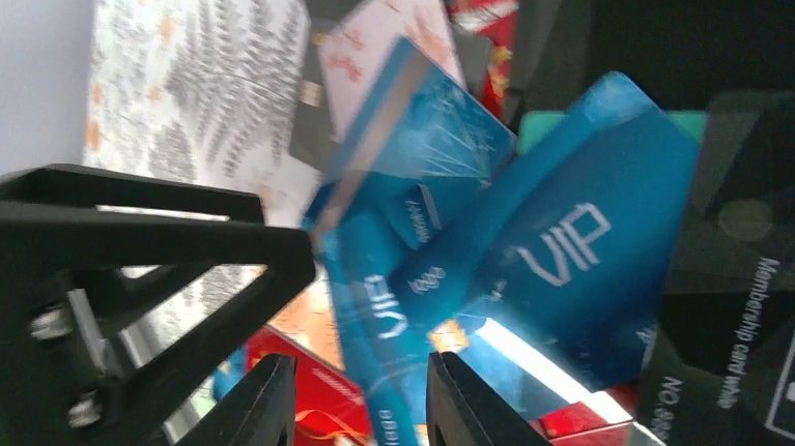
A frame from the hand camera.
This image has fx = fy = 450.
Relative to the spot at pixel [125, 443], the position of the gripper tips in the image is higher.
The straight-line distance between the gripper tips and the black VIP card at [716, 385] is 67 millimetres.
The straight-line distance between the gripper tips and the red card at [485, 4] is 98 millimetres.
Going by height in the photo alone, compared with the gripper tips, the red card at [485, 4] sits higher.
